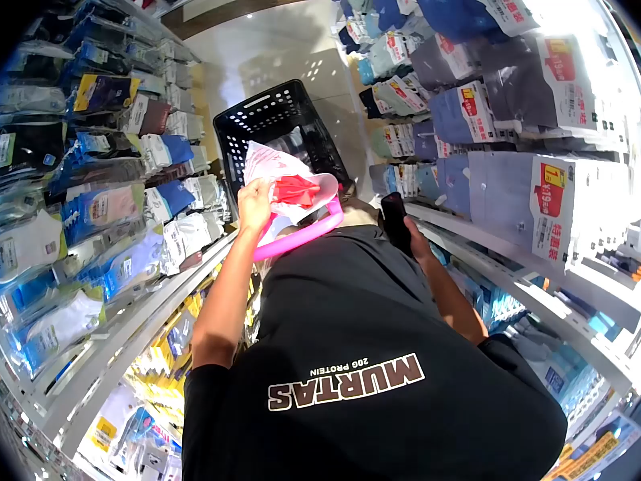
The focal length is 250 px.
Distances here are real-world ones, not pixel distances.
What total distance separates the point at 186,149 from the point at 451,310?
91.1 centimetres

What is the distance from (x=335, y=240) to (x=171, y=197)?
607 mm

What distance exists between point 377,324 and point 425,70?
546 mm

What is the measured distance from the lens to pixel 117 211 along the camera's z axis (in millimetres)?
441

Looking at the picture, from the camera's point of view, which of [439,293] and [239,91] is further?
[239,91]

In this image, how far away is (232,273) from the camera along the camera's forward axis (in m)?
0.40

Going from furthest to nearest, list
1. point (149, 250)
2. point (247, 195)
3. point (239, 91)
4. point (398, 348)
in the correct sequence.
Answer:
point (239, 91)
point (149, 250)
point (247, 195)
point (398, 348)

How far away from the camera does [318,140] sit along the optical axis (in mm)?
1305

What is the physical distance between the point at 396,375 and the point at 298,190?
21.16 inches

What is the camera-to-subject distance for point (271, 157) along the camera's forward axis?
635mm

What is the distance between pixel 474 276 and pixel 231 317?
527 millimetres

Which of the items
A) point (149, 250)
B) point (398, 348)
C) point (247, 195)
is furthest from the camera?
point (149, 250)

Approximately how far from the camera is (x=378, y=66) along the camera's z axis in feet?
2.13

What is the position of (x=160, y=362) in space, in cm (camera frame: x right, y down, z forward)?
(-41.3, 30.0, 46.8)

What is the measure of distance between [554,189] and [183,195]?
94.1cm

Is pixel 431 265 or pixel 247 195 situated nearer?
pixel 247 195

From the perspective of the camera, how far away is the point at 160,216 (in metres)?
0.64

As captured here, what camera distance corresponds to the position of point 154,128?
64.4 centimetres

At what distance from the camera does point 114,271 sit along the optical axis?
1.248ft

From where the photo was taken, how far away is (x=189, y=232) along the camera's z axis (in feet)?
2.42

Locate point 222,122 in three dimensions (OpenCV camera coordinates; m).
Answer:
(-0.403, -0.488, 0.864)

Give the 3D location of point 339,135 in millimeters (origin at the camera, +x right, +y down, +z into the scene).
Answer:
(109, -633, 1376)
